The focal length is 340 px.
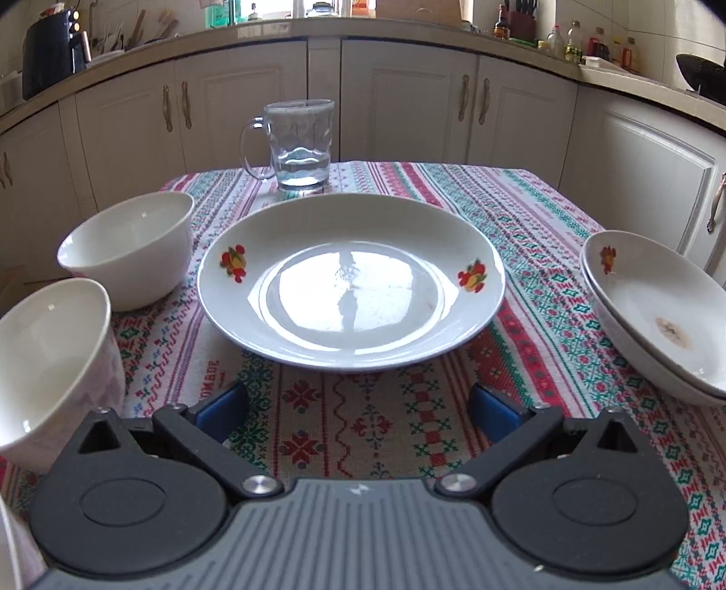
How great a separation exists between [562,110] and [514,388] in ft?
3.62

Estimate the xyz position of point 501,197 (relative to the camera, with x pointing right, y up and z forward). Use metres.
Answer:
(0.172, 0.130, 0.371)

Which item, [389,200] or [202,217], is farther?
[202,217]

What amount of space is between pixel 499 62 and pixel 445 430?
1.02 m

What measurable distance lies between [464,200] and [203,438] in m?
0.35

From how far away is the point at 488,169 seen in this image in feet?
1.49

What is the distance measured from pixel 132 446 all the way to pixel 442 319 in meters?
0.16

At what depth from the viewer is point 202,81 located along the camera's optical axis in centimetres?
69.7

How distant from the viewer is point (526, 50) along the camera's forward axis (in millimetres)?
665

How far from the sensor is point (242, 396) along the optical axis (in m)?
0.13

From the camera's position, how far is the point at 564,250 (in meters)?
0.28

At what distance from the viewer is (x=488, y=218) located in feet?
1.05

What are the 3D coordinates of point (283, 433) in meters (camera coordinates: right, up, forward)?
(-0.033, -0.057, 0.141)

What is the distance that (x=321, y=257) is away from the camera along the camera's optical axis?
0.811ft

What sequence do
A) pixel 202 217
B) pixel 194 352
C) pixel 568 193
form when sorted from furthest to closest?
1. pixel 568 193
2. pixel 202 217
3. pixel 194 352

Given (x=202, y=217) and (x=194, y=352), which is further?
(x=202, y=217)

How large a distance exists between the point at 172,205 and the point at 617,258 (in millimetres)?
366

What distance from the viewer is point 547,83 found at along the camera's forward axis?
0.76m

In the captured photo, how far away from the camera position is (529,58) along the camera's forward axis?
0.68 meters

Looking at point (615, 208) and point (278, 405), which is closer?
point (278, 405)

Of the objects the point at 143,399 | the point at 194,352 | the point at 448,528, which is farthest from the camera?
the point at 194,352

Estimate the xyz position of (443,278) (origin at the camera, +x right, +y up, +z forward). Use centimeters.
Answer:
(5.6, 1.8, 22.1)

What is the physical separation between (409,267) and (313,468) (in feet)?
0.50
